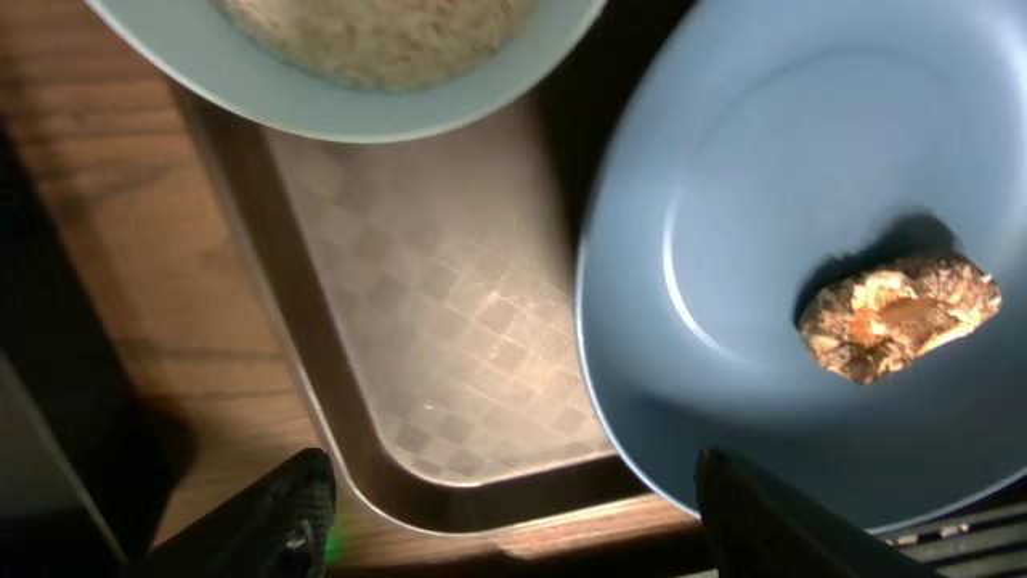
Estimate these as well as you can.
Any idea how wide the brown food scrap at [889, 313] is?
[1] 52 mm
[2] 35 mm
2

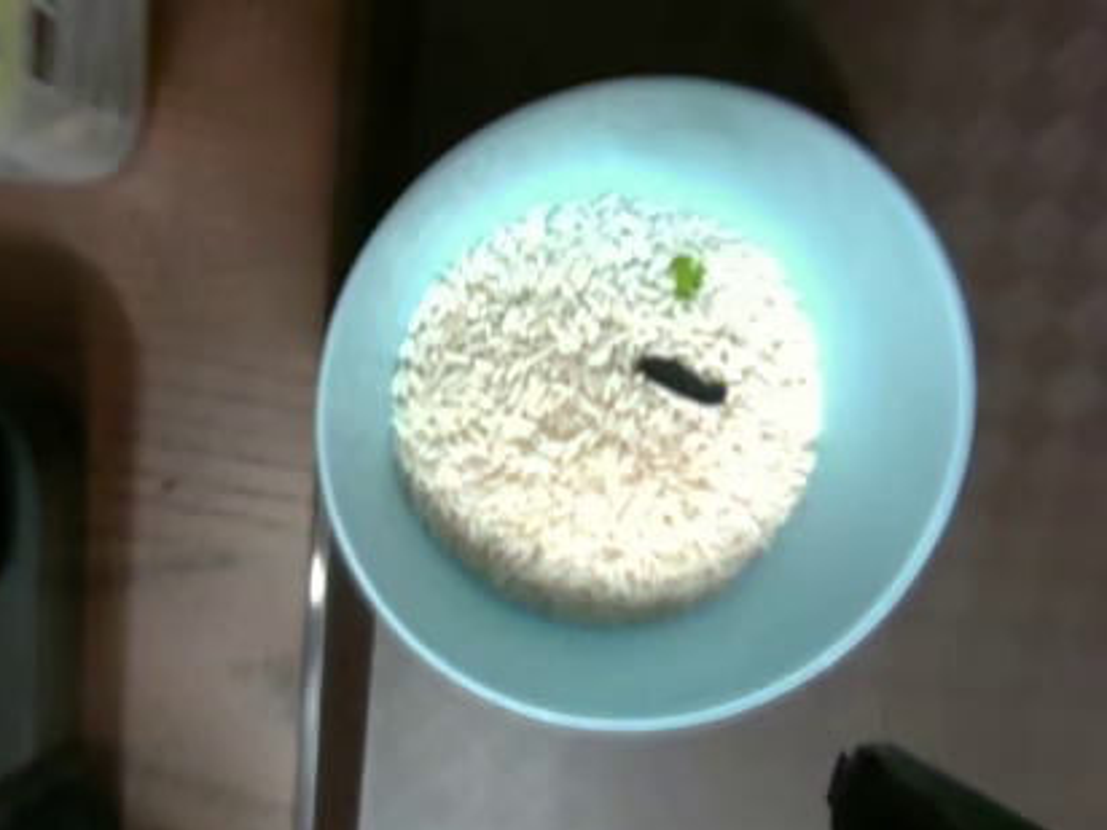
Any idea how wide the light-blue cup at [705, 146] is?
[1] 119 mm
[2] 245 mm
1

